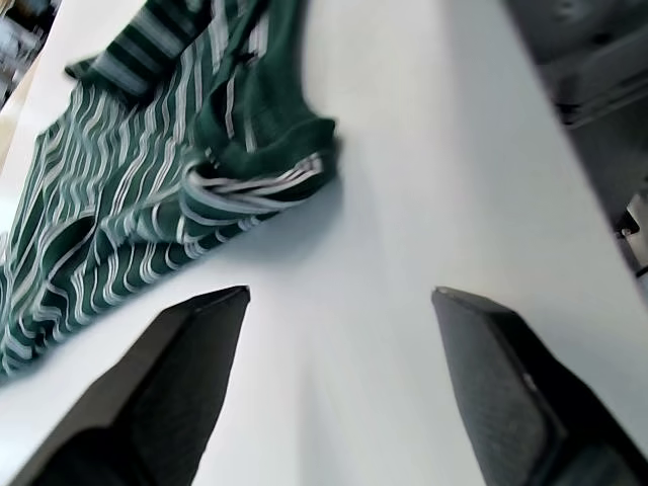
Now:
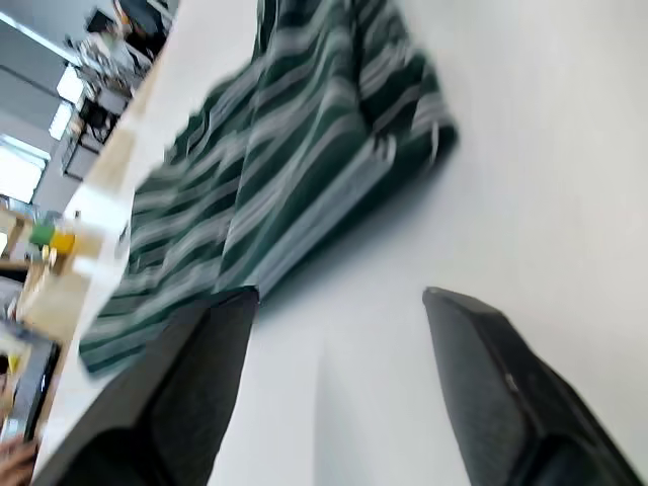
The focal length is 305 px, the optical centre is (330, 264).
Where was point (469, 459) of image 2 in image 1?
on the gripper
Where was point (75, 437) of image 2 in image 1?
on the gripper
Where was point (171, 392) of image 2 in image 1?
on the gripper
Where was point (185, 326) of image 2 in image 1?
on the gripper
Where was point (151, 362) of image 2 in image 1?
on the gripper
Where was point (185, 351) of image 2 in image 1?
on the gripper
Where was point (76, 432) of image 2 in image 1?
on the gripper
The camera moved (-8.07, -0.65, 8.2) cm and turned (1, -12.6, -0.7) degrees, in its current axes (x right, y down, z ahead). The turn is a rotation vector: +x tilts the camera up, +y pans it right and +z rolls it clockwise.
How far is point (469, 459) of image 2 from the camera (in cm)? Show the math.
Same point in image 1: it moves with the camera, so can't triangulate
Depth ~ 7.1 cm
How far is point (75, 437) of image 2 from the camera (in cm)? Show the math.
Same point in image 1: it moves with the camera, so can't triangulate
Depth ~ 4.7 cm
